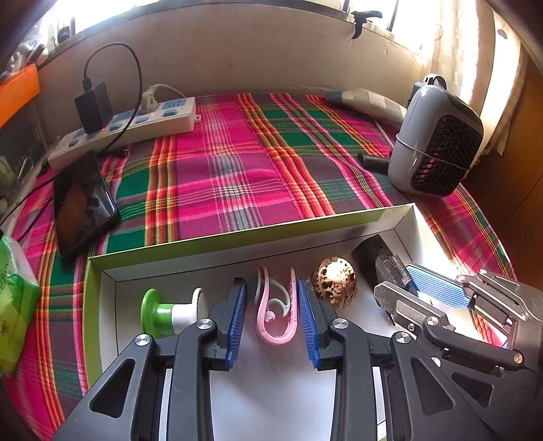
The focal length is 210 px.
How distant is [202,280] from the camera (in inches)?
5.06

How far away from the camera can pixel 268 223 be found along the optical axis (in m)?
0.163

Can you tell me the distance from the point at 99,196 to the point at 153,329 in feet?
0.489

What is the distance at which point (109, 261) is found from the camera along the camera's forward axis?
0.099 metres

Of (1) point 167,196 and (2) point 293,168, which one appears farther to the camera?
(2) point 293,168

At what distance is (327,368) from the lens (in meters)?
0.066

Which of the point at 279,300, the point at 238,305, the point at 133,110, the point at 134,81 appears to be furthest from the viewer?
the point at 134,81

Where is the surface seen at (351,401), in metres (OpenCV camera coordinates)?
(0.022, 0.048, 0.041)

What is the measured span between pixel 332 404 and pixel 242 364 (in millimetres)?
62

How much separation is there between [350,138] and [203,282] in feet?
0.900

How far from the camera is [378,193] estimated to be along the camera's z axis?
0.204m

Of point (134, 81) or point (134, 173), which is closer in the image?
point (134, 173)

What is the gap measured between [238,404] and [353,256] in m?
0.128

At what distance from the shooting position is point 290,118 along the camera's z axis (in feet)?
0.923

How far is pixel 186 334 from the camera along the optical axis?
0.070 meters

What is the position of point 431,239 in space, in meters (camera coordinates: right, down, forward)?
(0.128, 0.007, 0.132)

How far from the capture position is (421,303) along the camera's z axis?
0.088 m

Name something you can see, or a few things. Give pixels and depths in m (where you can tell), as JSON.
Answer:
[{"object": "green tissue pack", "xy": [14, 299]}, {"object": "pink clip", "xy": [277, 310], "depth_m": 0.111}, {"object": "white power strip", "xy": [132, 130], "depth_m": 0.201}, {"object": "grey heater", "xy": [438, 139], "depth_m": 0.141}, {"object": "dark tablet", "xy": [81, 209]}, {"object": "brown walnut", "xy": [336, 283], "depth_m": 0.111}]
